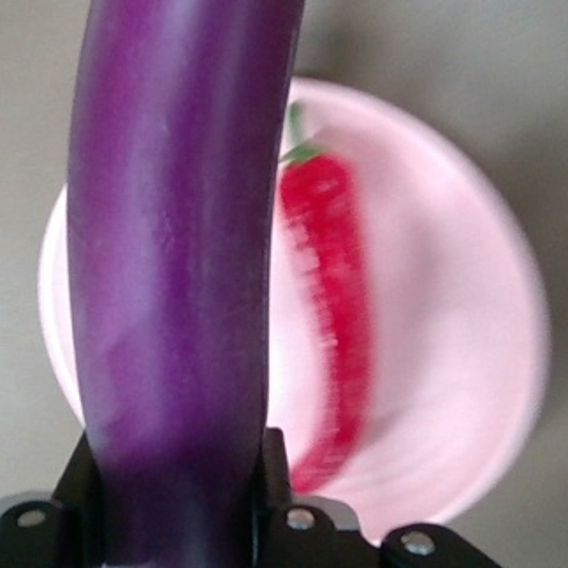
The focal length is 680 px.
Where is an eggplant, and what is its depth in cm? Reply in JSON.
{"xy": [187, 62], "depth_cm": 9.9}
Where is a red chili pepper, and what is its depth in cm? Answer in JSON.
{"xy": [315, 185], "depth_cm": 25.9}
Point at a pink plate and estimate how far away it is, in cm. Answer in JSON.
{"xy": [459, 317], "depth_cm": 26.2}
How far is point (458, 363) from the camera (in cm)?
26.8
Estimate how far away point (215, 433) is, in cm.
11.8
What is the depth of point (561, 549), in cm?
28.4
